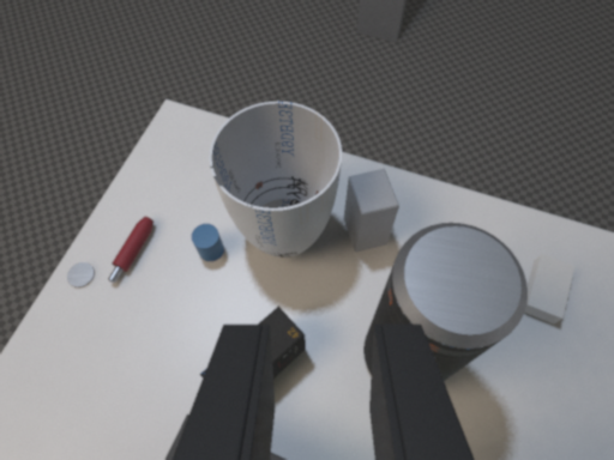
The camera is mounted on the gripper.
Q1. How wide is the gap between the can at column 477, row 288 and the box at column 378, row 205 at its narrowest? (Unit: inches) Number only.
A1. 2

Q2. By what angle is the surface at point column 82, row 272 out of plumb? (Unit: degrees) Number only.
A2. 90

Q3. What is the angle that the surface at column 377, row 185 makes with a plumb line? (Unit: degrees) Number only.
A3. 90

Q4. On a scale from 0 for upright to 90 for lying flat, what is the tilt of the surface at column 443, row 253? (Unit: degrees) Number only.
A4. 90

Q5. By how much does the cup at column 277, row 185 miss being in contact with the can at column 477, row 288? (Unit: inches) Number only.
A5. 2

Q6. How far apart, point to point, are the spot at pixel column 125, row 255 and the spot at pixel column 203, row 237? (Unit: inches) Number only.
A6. 2

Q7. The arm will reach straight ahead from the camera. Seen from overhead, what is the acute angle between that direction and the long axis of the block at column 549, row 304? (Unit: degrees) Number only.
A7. 26

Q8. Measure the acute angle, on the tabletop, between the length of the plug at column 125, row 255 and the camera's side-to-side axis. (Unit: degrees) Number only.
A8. 68

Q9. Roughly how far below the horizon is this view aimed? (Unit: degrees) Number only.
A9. 63

